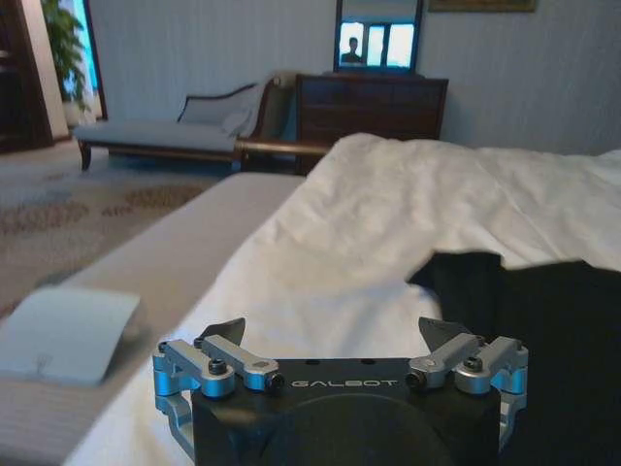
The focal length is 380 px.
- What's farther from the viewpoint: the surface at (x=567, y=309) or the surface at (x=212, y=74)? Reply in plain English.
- The farther one is the surface at (x=212, y=74).
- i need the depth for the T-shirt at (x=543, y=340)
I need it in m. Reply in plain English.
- Estimated at 0.39 m.
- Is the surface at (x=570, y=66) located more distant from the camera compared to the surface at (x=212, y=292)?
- Yep
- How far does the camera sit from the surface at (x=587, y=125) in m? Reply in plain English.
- Somewhere near 3.12 m.
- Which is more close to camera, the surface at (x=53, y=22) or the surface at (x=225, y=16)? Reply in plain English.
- The surface at (x=225, y=16) is closer.
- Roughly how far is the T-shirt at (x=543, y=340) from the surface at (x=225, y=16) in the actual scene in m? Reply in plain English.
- About 3.73 m.
